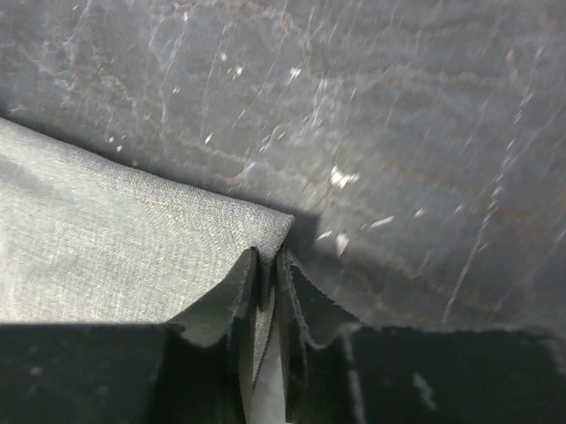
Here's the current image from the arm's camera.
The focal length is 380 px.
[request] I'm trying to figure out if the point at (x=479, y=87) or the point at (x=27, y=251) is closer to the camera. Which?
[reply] point at (x=479, y=87)
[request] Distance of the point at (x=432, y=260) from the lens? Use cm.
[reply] 13.4
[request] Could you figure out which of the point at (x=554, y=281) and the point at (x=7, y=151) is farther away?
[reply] point at (x=7, y=151)
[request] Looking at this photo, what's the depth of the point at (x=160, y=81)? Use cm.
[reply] 18.2
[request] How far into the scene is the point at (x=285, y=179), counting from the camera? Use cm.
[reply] 15.6
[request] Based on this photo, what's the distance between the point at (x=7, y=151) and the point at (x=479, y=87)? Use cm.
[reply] 25.3
